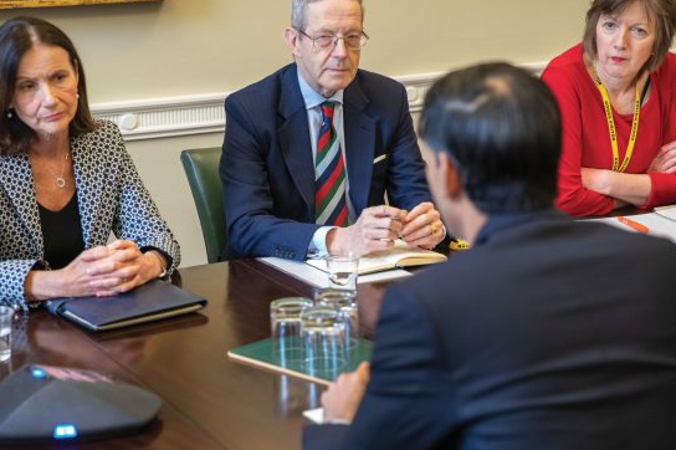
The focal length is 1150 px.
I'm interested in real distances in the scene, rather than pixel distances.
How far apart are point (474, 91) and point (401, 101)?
2.04 m

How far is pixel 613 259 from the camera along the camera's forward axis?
1.53 m

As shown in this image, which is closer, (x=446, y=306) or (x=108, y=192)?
(x=446, y=306)

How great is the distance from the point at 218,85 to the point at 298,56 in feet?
4.23

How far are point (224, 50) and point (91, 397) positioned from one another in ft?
9.42

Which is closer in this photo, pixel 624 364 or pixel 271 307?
pixel 624 364

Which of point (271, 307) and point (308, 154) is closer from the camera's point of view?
point (271, 307)

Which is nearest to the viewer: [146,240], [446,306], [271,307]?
[446,306]

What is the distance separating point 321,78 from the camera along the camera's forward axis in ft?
11.0

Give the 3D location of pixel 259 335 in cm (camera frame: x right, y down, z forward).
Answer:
(-17, 23, 241)

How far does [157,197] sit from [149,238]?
1.63 metres

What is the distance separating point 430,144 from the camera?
1.60 m

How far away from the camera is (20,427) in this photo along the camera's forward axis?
1.86m

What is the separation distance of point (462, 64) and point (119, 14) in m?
1.61

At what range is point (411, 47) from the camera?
196 inches

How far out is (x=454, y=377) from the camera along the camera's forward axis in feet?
4.83

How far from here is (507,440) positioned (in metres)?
1.48

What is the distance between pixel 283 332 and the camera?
2.32 meters

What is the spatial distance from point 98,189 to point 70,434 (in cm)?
130

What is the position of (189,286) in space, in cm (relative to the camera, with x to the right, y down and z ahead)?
(-36, 15, 280)

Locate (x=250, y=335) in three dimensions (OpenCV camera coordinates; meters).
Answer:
(-0.18, 0.23, 2.41)

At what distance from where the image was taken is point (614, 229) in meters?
1.59

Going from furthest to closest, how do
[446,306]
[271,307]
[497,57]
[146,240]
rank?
[497,57] → [146,240] → [271,307] → [446,306]
